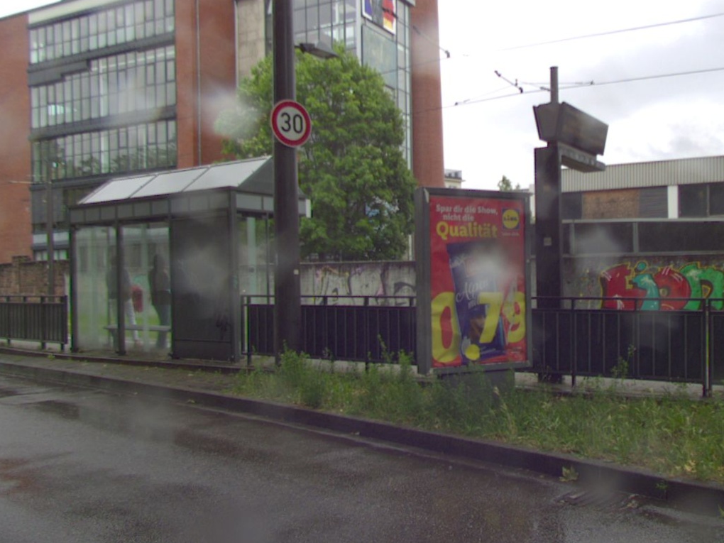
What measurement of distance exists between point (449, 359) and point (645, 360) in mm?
2050

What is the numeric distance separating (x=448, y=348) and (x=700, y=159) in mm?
17901

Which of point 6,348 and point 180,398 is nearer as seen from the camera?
point 180,398

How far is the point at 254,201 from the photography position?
1115cm

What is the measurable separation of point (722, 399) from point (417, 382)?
9.92 feet

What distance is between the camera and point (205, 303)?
1114cm

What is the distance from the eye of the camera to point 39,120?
45917 millimetres

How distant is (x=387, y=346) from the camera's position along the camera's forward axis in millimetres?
9125

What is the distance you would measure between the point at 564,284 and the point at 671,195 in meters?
16.3

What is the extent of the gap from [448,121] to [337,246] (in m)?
25.5

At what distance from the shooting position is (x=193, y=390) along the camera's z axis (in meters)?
9.42

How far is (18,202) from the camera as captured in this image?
154ft

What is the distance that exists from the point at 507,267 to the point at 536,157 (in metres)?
1.41

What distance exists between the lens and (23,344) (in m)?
15.7

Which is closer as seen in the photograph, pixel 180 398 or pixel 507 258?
pixel 507 258

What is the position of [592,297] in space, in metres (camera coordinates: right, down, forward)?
(2.52, 0.27, 7.50)

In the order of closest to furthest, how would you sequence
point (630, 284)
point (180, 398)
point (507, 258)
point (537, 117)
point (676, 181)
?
point (507, 258) < point (537, 117) < point (180, 398) < point (630, 284) < point (676, 181)

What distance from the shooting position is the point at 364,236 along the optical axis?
32.8 m

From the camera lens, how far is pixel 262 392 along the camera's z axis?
346 inches

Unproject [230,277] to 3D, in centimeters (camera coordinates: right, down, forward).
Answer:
(-192, 10, 1078)

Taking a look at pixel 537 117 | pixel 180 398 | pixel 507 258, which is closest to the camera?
pixel 507 258

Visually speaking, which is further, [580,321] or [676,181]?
[676,181]

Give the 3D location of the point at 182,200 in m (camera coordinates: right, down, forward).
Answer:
(-2.76, -1.07, 11.43)
